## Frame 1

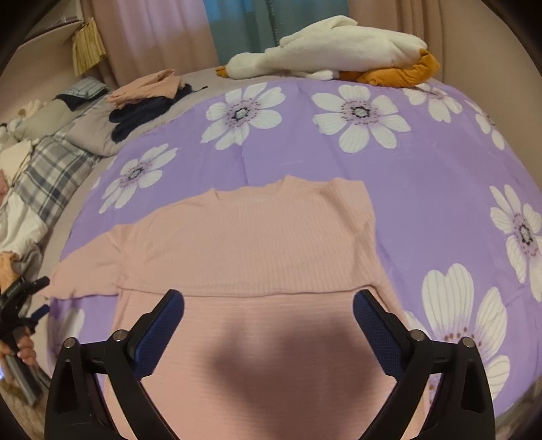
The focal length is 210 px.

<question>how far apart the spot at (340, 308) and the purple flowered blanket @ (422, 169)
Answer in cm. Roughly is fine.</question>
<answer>roughly 30 cm</answer>
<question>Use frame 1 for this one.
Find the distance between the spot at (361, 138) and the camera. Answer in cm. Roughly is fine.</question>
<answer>roughly 35 cm</answer>
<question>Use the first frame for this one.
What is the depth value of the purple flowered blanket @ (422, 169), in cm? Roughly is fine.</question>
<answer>roughly 29 cm</answer>
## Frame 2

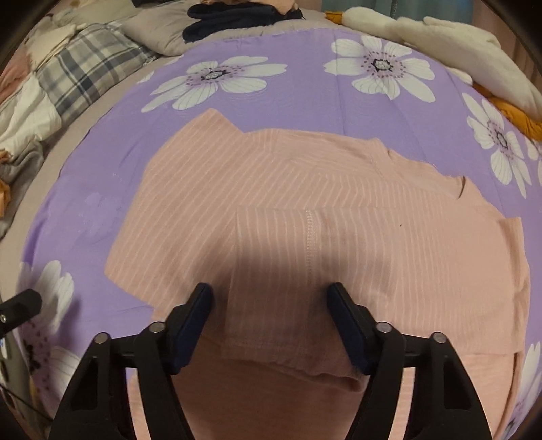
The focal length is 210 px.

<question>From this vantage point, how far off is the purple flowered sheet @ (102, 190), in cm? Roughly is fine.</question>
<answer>roughly 17 cm</answer>
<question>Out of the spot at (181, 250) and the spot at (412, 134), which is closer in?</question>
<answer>the spot at (181, 250)</answer>
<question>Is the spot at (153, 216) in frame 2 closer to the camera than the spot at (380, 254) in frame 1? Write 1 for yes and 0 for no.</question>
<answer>1</answer>
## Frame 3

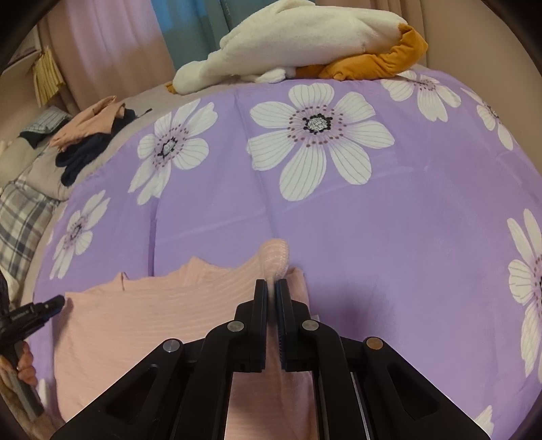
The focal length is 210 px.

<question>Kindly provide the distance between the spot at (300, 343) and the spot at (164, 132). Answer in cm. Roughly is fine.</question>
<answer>roughly 48 cm</answer>
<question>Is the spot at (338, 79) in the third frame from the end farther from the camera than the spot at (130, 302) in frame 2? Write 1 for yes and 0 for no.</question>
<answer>1</answer>
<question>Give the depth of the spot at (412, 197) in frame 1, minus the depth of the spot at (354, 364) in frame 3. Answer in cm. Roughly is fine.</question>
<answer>20 cm</answer>
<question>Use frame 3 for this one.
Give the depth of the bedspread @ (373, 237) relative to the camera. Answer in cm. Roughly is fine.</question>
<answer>roughly 19 cm</answer>
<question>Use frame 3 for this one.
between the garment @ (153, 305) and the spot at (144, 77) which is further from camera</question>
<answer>the spot at (144, 77)</answer>
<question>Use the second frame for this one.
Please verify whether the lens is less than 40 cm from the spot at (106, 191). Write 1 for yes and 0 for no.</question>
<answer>1</answer>
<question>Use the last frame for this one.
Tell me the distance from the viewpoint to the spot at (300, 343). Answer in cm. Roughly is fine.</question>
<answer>roughly 7 cm</answer>
